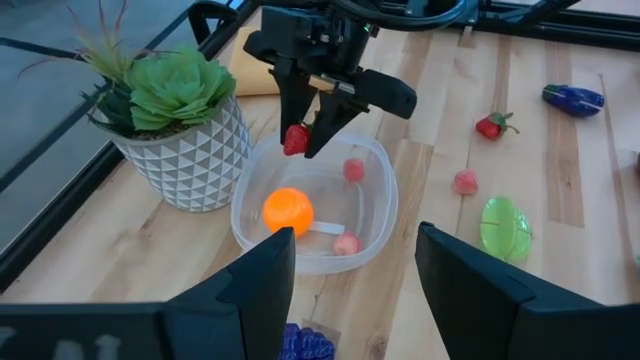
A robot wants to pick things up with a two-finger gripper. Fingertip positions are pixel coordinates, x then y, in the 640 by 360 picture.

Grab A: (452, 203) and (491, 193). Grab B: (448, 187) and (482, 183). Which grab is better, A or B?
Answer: B

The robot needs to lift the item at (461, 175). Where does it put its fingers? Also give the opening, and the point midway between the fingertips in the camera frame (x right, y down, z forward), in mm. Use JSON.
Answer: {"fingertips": [[444, 196], [483, 174]], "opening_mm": 63, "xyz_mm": [171, 3, 392]}

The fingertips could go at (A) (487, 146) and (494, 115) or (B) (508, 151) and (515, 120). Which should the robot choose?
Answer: A

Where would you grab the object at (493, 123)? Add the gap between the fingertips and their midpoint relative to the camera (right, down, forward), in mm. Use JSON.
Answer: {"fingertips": [[470, 121], [509, 139]], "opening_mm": 54, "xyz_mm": [226, -72, 438]}

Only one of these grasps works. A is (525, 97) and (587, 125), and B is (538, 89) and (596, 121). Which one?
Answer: B

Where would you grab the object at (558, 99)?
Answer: [[537, 91], [600, 116]]

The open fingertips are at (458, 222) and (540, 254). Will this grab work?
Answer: Yes

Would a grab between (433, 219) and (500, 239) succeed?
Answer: No

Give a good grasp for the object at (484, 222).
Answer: [[466, 221], [533, 247]]

